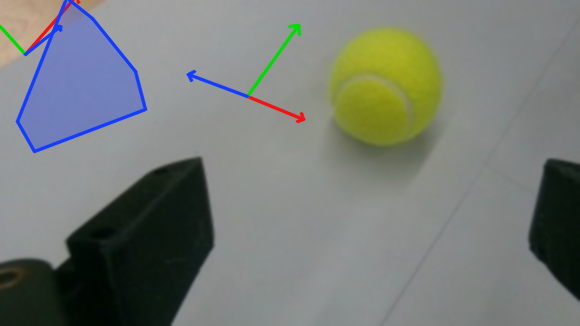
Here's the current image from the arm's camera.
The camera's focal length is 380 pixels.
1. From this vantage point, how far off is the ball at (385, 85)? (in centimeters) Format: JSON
{"answer_cm": 19.7}
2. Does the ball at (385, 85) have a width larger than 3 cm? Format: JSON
{"answer": true}
